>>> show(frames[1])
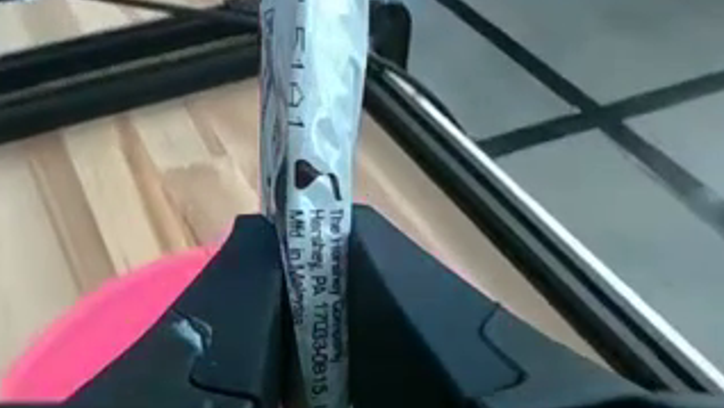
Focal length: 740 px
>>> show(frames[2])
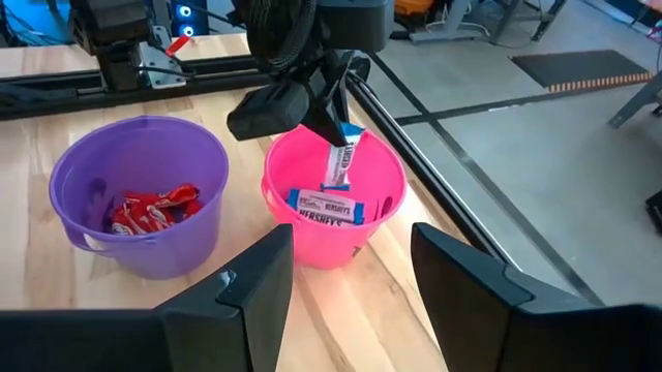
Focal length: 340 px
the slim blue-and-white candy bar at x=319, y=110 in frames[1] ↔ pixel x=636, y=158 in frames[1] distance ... 73.9 inches.
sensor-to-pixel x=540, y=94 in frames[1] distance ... 78.5 inches.
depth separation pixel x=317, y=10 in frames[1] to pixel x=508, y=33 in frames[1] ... 83.6 inches.
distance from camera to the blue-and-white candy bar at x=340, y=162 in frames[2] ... 14.7 inches.
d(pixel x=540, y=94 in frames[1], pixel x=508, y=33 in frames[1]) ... 12.4 inches.
